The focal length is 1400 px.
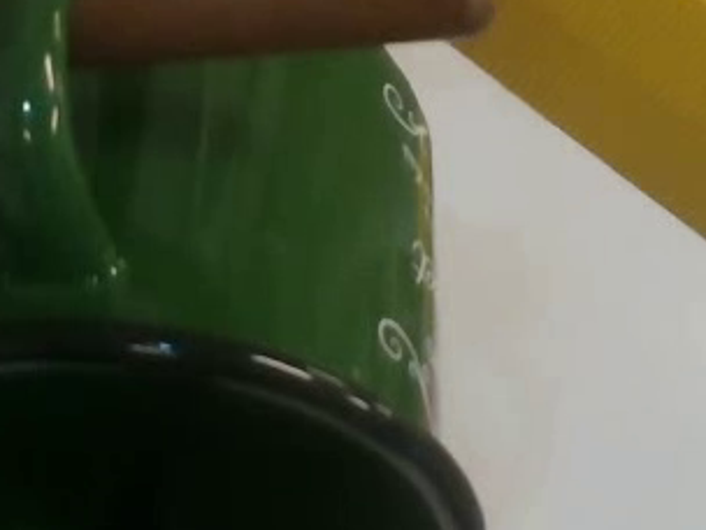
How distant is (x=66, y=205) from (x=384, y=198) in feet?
0.17

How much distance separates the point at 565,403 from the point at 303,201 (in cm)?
34.7

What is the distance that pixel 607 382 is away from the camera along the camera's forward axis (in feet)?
1.71

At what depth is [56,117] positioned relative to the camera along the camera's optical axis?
0.489 ft

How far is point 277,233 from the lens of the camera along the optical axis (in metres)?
0.17

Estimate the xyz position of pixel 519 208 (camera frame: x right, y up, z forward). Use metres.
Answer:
(0.064, 0.022, 0.549)

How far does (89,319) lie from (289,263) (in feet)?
0.09

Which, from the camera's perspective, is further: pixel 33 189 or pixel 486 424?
pixel 486 424

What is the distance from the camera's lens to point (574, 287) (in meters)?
0.54

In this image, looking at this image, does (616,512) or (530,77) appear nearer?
(616,512)

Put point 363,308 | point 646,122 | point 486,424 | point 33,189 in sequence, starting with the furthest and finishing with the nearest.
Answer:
1. point 646,122
2. point 486,424
3. point 363,308
4. point 33,189

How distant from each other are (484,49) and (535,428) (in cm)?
52.5

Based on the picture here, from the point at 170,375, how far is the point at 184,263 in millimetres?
14

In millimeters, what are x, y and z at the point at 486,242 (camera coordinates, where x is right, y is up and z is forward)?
(50, 8, 534)

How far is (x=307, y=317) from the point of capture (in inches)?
6.46

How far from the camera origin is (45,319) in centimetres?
15.4

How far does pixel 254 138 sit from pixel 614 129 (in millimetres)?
810

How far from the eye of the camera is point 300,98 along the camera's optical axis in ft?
0.61

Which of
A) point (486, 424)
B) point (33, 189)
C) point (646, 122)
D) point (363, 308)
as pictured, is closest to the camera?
point (33, 189)

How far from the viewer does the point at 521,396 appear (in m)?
0.50

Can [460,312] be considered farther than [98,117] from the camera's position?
Yes

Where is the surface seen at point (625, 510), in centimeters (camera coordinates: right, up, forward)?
(9.2, -8.3, 49.3)

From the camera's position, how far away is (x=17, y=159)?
0.486ft
